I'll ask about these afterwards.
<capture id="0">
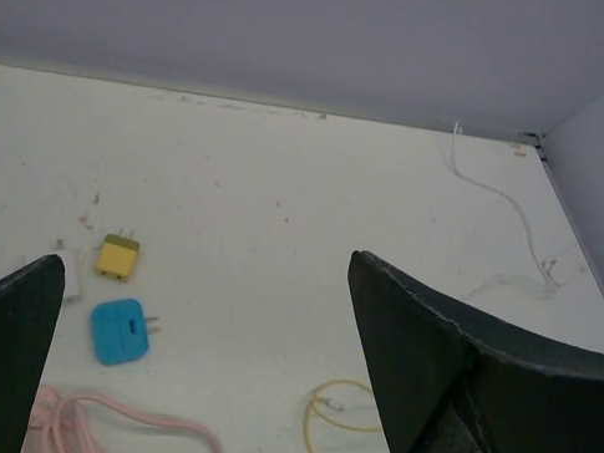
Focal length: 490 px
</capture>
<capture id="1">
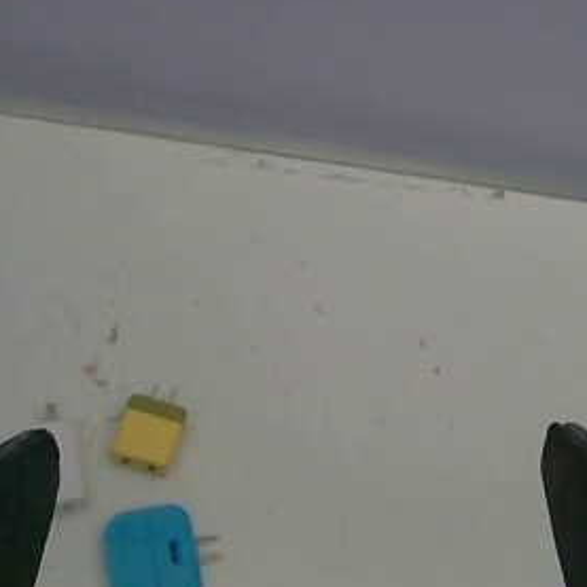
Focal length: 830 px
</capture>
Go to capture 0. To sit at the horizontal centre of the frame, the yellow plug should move right.
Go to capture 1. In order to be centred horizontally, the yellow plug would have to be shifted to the right.
